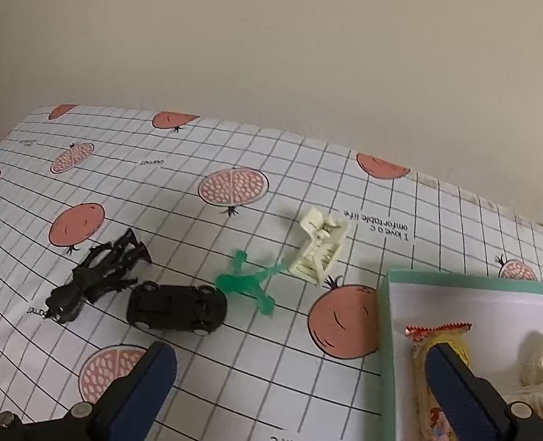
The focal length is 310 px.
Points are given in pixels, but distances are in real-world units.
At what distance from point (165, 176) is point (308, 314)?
0.22 meters

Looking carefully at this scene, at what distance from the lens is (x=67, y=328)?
205 millimetres

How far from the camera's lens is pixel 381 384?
0.18 metres

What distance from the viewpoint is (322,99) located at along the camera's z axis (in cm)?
38.4

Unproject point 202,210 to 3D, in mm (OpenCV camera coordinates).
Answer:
(-67, -10, 293)

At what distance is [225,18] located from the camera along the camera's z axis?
35.5cm

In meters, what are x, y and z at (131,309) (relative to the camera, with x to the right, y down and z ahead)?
(-0.099, 0.059, 0.195)

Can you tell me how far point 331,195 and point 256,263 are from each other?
11.2 cm

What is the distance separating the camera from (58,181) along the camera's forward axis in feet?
1.09

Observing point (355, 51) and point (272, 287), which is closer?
point (272, 287)

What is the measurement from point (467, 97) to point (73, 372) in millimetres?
492

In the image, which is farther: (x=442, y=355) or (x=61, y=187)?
(x=61, y=187)

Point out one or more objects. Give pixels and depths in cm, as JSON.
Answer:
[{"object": "tablecloth", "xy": [250, 391], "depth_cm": 18.3}, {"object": "teal tray", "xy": [387, 366], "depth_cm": 17.7}]

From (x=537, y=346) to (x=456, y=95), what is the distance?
29.7cm

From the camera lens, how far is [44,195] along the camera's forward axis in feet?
1.03

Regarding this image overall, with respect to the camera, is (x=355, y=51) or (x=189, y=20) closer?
(x=355, y=51)

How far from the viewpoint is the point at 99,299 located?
0.23 metres

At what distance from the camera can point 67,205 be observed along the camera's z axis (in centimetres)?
30.1
